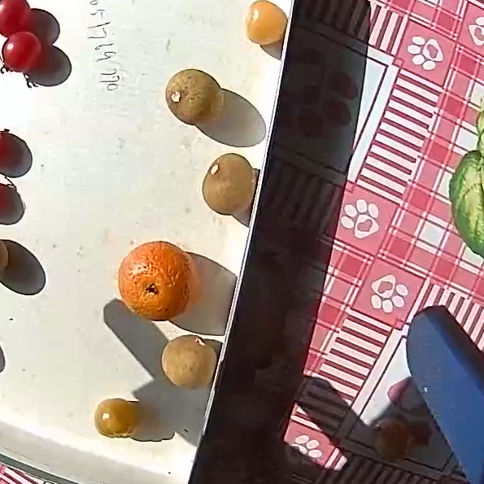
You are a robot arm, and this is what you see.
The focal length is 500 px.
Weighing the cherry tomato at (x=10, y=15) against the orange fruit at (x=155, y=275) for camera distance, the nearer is the orange fruit.
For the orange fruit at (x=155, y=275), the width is 0.035 m.
